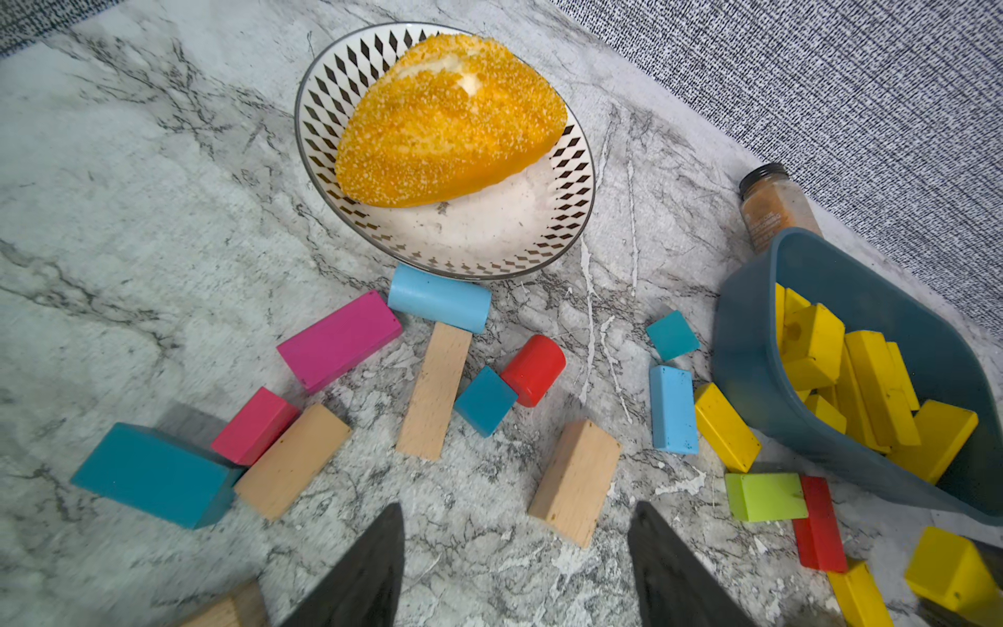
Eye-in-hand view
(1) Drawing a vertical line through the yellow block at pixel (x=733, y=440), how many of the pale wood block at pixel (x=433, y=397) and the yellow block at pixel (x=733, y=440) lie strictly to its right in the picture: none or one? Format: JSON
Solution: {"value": "none"}
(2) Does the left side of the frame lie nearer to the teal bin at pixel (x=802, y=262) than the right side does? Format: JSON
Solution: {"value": "no"}
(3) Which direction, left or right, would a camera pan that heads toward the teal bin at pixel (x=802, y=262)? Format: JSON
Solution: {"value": "right"}
